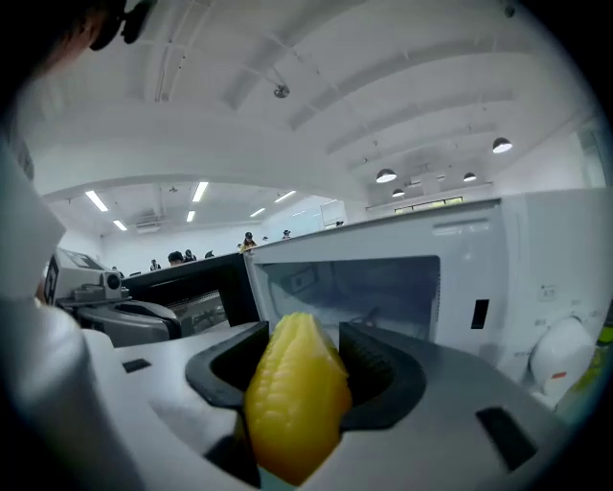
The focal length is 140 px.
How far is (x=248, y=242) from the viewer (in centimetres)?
326.0

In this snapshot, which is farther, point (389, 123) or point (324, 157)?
point (324, 157)

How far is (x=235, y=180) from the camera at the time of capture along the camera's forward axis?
2007 millimetres

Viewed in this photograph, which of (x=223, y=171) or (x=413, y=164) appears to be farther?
(x=413, y=164)

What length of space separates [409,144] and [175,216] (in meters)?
8.590

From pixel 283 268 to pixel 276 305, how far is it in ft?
0.286

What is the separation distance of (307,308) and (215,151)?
96.87 inches

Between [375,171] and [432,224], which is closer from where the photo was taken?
[432,224]

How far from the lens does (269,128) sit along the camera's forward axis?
7.928ft

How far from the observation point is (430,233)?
6.4 centimetres

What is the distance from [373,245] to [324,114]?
3.759 m

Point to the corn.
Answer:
(297, 403)

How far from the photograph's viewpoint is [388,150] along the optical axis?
372.3 centimetres

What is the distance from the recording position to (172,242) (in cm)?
445.8

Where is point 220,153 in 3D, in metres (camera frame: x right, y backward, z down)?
(-1.277, -1.749, -1.410)

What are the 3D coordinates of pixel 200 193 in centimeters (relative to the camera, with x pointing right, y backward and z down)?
(-260.5, -297.7, -135.7)

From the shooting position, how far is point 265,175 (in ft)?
7.736

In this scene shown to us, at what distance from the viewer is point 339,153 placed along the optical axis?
3838mm
